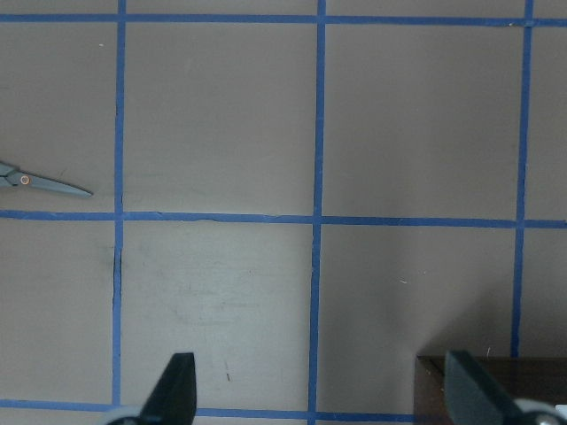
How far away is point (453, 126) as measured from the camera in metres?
0.488

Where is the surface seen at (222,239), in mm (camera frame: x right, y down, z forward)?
(-78, 34, 497)

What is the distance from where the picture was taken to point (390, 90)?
0.490 m

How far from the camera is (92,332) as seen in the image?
1.650 feet

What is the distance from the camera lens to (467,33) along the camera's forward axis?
0.486m

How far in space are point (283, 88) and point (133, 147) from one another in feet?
0.642

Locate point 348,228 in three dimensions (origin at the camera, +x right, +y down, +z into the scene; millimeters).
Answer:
(74, 21, 494)

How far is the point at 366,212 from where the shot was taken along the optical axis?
1.617ft

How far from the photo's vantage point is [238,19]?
0.492 metres

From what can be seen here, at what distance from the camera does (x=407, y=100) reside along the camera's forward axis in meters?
0.489

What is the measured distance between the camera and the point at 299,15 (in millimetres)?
491

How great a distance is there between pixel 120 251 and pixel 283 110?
261 millimetres

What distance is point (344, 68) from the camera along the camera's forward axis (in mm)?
490

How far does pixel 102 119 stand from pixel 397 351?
0.455 meters

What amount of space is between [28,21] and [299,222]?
41.3cm

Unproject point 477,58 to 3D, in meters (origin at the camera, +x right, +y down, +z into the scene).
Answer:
(0.226, -0.182, 0.486)

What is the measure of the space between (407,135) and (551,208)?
0.632ft

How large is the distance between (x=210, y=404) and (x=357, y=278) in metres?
0.237
